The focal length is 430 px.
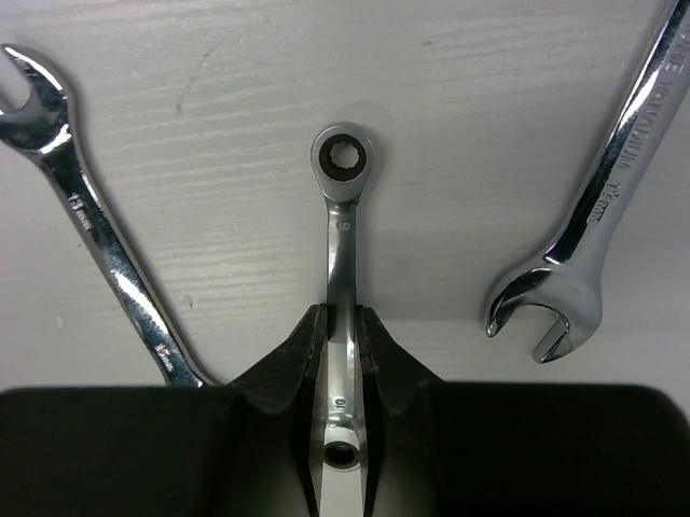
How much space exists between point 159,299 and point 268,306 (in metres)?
0.040

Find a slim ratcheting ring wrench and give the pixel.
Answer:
(341, 221)

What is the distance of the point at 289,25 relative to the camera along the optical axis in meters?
0.115

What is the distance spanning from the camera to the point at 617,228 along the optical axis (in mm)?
132

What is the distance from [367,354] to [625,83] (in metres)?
0.103

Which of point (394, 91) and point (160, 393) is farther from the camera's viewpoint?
point (394, 91)

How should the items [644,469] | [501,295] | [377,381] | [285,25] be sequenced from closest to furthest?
[644,469], [377,381], [285,25], [501,295]

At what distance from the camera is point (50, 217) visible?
0.143 meters

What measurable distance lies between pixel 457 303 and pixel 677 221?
7.2cm

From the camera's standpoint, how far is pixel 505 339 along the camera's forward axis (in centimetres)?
15.1

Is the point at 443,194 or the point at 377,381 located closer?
the point at 377,381

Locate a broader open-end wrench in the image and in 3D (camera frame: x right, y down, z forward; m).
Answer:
(604, 205), at (0.079, -0.016, 0.127)

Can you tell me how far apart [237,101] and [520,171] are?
87 millimetres

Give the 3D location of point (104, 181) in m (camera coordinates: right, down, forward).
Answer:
(-0.077, -0.024, 0.137)

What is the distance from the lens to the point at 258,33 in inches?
4.58

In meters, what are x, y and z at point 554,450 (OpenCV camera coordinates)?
(0.015, 0.014, 0.030)

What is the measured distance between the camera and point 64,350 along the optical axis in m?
0.166

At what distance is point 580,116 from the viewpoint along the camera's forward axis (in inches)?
4.72

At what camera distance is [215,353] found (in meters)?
0.162
